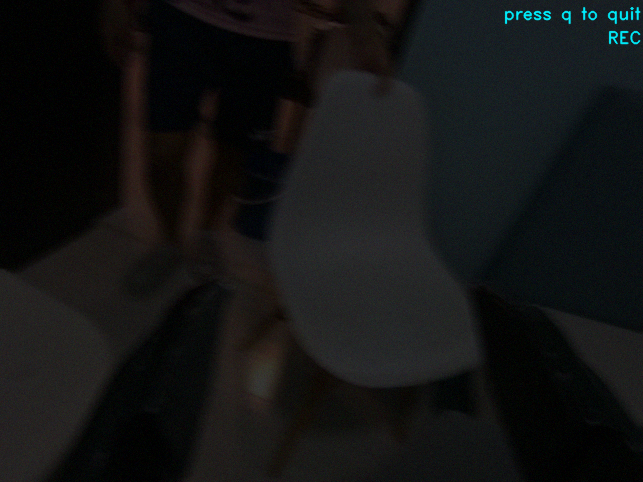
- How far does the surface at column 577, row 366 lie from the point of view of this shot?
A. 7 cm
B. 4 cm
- A. 7 cm
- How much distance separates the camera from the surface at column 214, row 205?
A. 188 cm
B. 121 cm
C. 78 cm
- B. 121 cm
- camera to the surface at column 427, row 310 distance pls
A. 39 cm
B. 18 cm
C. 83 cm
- C. 83 cm
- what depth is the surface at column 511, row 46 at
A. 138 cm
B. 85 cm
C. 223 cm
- B. 85 cm
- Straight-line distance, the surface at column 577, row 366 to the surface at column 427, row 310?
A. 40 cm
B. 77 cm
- B. 77 cm
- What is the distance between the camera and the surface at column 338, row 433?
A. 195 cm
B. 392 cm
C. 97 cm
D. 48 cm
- C. 97 cm
